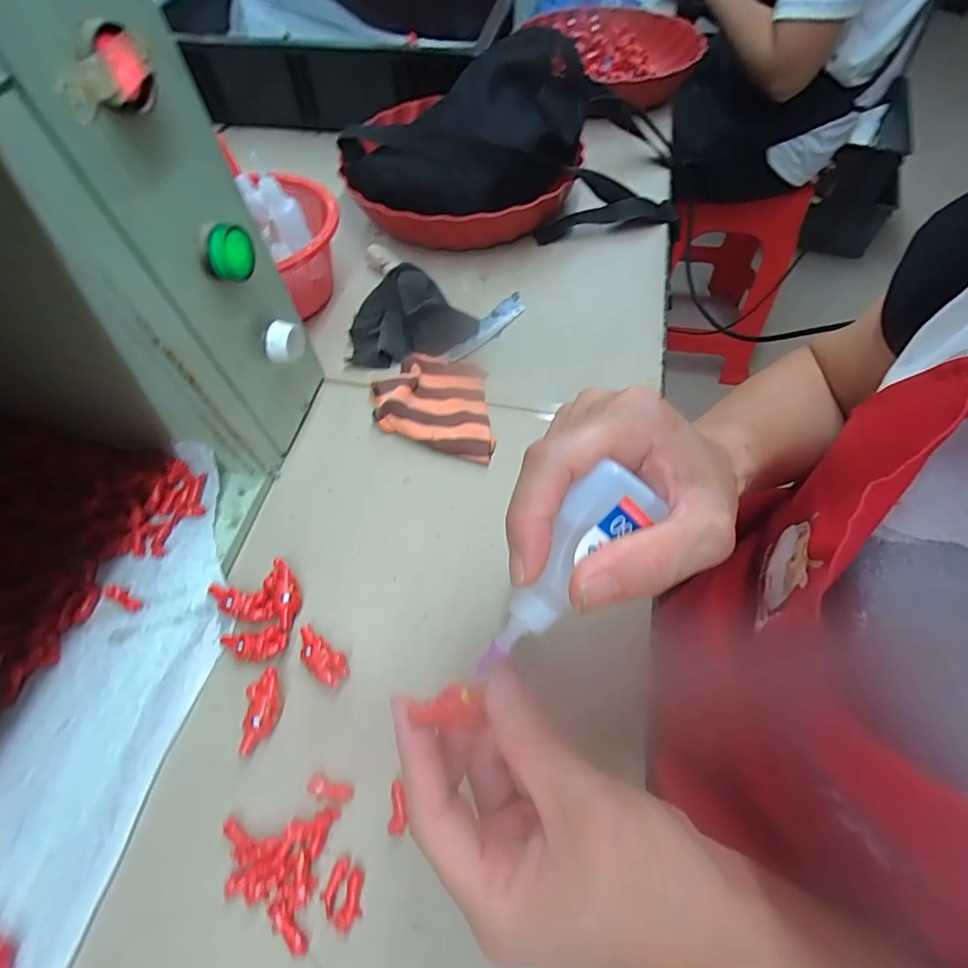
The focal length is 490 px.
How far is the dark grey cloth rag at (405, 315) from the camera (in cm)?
41.6
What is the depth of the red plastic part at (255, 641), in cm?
28.9
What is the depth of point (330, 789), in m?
0.253
